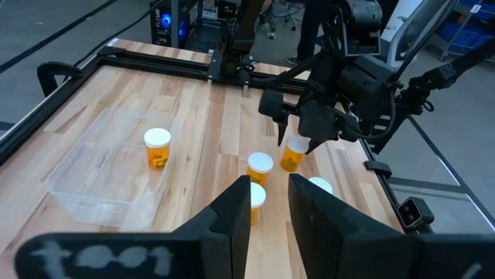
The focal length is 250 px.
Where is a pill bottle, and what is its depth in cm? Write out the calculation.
Pixel: (157, 136)
Edges: (146, 148), (168, 148)
Span in pixels = 168 - 146 = 22 px
True span ≈ 3.8 cm
Distance from the camera = focal length * true span / span in pixels = 250 * 3.8 / 22 = 43.2 cm
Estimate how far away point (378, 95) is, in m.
0.34
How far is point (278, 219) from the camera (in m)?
0.44
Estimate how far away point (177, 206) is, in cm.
42.3
